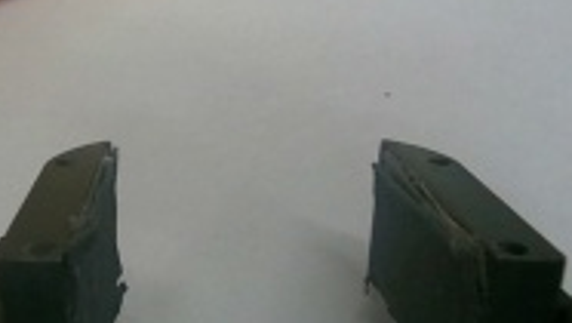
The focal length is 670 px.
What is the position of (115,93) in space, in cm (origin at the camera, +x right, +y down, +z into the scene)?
(-3.8, -1.5, 14.4)

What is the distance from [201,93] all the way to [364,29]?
0.040 meters

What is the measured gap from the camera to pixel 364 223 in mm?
126

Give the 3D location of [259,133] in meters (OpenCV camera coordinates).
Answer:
(-0.006, -0.006, 0.138)

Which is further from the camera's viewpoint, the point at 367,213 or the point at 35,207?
the point at 367,213

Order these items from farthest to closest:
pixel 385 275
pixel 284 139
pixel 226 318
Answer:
pixel 284 139 → pixel 226 318 → pixel 385 275

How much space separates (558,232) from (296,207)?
0.046m

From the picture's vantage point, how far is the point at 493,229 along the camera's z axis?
0.243ft

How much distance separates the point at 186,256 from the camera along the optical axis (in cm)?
12.3

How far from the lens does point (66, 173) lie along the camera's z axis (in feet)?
0.278

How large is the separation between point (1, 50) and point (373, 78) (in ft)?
0.283

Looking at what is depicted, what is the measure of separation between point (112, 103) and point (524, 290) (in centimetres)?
9.8

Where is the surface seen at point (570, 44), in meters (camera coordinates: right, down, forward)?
(0.059, -0.025, 0.149)

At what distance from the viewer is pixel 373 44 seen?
0.493 ft

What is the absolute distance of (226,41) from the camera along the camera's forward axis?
0.151m

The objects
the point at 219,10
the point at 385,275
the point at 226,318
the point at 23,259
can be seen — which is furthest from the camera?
the point at 219,10

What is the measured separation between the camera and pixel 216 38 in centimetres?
15.2

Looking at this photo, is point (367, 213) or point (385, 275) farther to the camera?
point (367, 213)

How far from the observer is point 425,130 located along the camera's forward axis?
0.138m

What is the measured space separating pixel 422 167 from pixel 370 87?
0.058 m

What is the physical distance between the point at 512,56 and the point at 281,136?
52 millimetres

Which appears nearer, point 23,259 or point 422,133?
point 23,259

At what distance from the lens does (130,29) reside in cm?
15.4
